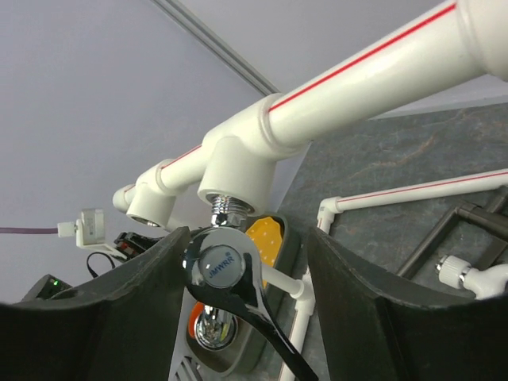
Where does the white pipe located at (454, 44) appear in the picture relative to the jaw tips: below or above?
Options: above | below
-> above
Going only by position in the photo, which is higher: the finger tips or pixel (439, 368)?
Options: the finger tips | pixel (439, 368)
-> the finger tips
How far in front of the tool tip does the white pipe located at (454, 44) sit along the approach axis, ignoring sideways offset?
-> 0.7 cm.
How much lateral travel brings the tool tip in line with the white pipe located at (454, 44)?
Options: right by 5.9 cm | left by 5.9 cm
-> right by 5.9 cm
